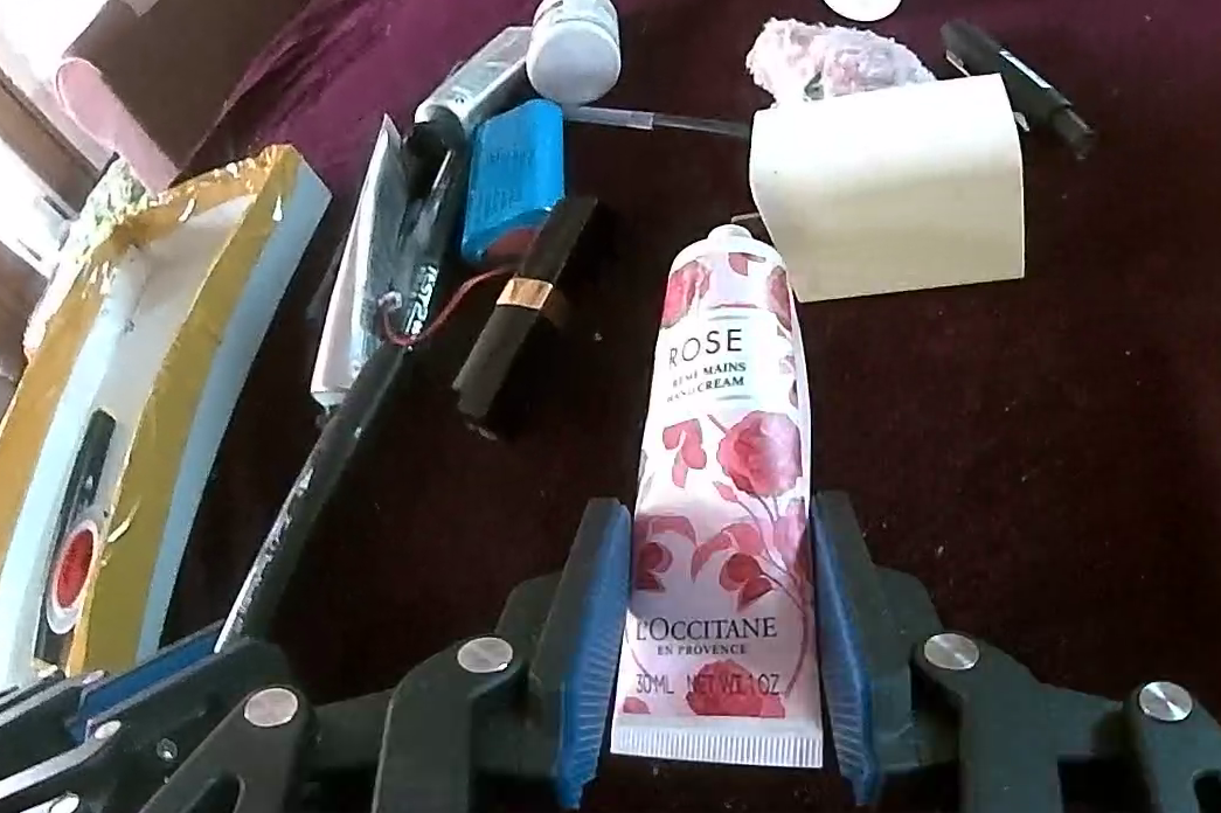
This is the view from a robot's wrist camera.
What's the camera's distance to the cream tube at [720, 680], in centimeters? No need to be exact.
10 centimeters
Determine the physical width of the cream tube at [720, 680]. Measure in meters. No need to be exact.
0.03 meters
